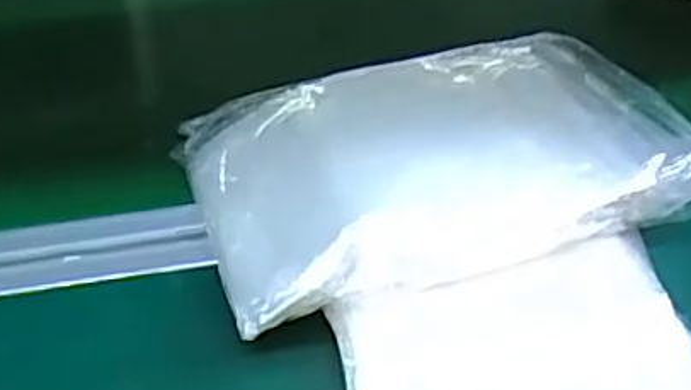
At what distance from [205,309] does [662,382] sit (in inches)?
6.89

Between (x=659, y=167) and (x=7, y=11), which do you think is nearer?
(x=659, y=167)

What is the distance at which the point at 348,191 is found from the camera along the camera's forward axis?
37.4 centimetres

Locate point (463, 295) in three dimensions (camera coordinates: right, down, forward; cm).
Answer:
(4.6, 3.9, 36.8)

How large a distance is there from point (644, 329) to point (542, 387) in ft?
0.148

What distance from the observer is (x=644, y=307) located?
35.7 cm

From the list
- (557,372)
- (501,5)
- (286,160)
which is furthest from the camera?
(501,5)

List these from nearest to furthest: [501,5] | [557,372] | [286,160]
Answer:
[557,372] → [286,160] → [501,5]

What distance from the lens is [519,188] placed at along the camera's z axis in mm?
375

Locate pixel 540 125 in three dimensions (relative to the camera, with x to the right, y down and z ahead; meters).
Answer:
(0.080, -0.029, 0.395)

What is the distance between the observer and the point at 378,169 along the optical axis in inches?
15.01

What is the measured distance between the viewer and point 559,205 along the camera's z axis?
369 mm

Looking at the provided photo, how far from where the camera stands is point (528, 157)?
1.261ft

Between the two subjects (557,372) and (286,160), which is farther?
(286,160)

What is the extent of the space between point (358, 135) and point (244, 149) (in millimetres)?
51

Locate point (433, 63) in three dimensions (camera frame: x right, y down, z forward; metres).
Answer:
(0.040, -0.059, 0.434)

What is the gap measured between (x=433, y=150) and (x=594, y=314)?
90 mm

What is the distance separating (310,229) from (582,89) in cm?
13.9

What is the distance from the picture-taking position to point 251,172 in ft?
1.295

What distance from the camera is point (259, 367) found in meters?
0.359

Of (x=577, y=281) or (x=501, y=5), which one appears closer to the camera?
(x=577, y=281)

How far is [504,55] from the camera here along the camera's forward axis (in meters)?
0.432

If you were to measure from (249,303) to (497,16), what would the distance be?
43.1cm
